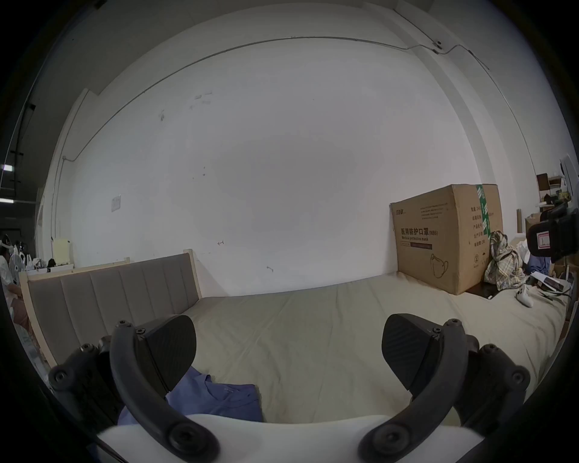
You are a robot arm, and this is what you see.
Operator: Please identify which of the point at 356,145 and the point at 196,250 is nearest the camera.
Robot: the point at 356,145
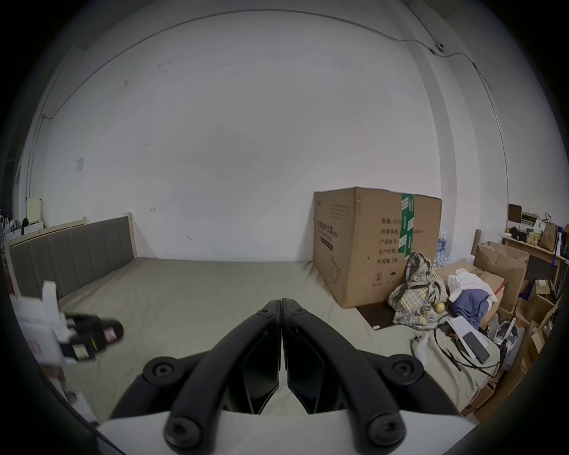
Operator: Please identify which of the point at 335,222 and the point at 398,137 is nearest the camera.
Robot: the point at 335,222
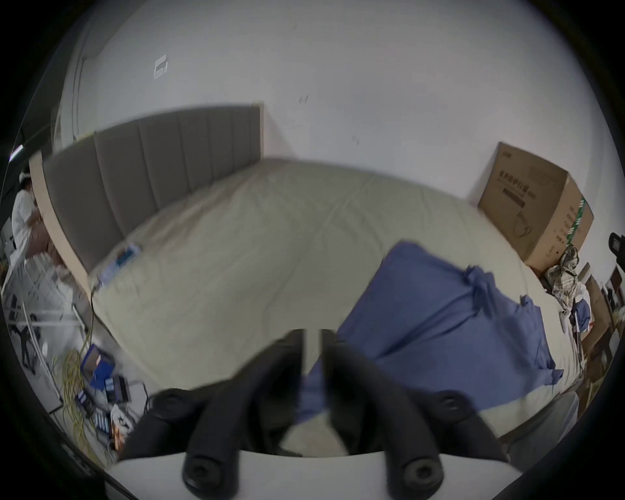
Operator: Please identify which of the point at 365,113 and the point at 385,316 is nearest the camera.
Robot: the point at 385,316
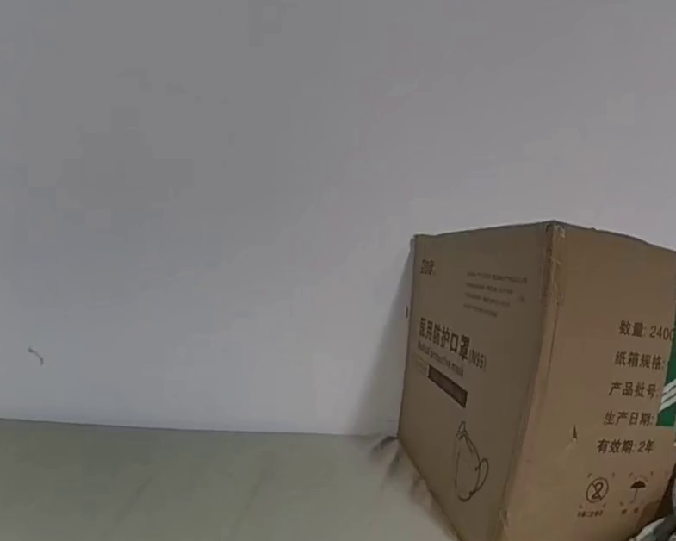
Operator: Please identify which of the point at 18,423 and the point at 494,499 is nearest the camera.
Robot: the point at 494,499
